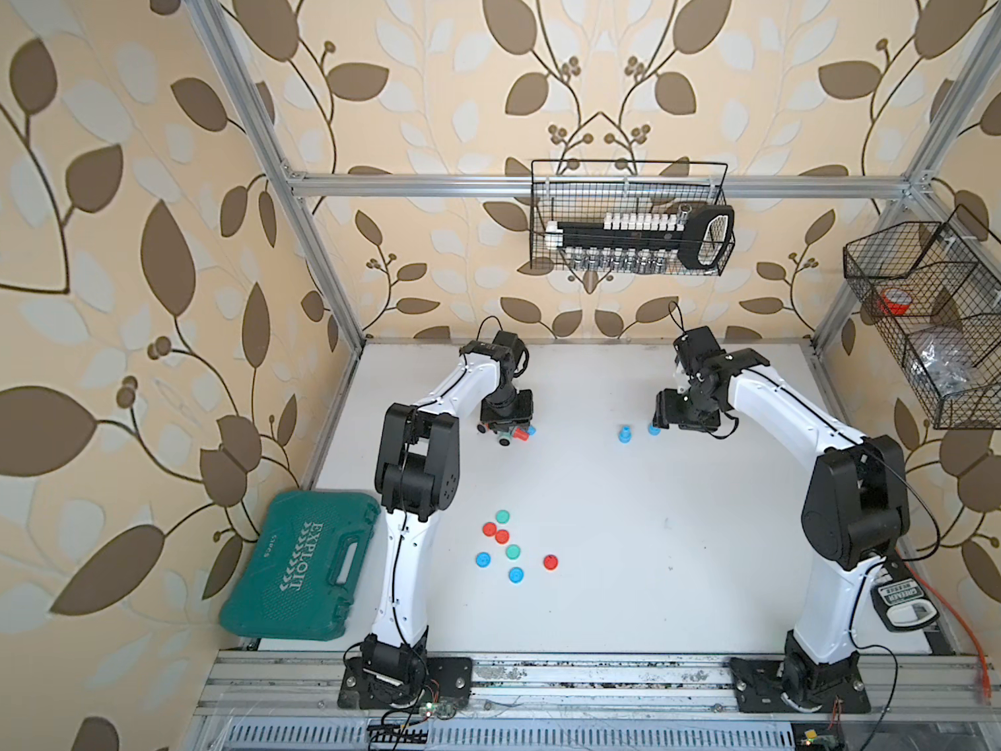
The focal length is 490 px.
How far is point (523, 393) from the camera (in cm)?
95.5
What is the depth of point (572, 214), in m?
0.964
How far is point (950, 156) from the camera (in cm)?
86.2
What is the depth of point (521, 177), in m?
0.919
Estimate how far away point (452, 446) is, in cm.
60.7
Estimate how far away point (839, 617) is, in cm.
59.1
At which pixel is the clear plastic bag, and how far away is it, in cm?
(951, 376), 72.3 cm
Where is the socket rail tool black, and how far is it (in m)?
(698, 238), 0.851 m
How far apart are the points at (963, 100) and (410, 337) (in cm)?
119.5
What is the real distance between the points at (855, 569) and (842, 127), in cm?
76.0
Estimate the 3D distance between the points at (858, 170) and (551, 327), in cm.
71.5
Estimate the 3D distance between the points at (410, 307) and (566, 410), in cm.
46.2
